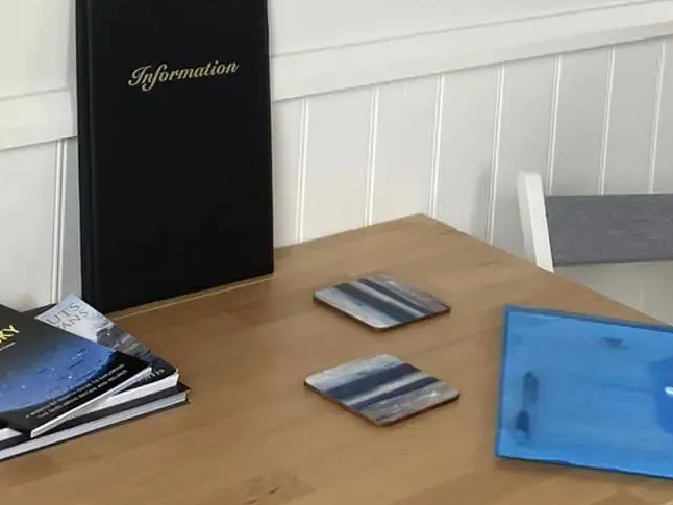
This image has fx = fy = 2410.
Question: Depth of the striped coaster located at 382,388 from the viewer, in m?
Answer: about 2.1 m

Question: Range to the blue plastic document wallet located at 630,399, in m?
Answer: about 2.1 m

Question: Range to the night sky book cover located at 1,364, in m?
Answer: about 2.0 m

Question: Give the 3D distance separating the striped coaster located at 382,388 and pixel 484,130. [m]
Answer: about 0.5 m

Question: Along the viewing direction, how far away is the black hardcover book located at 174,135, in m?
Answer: about 2.2 m

